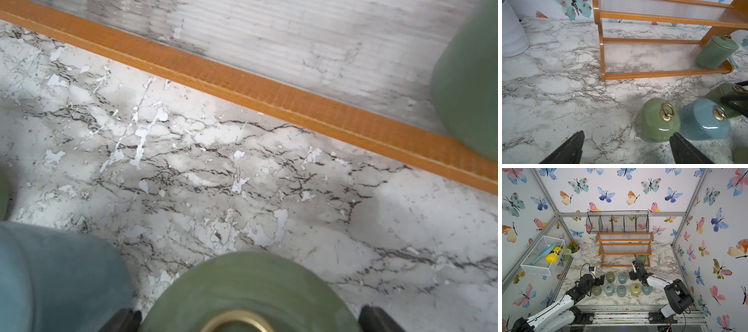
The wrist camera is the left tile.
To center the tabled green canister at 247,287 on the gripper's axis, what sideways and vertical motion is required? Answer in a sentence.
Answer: The sideways and vertical offset from the gripper's axis to the tabled green canister at 247,287 is 3 millimeters left and 24 millimeters up.
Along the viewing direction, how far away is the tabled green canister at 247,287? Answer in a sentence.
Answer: The z-distance from the camera to the tabled green canister at 247,287 is 79 millimeters.
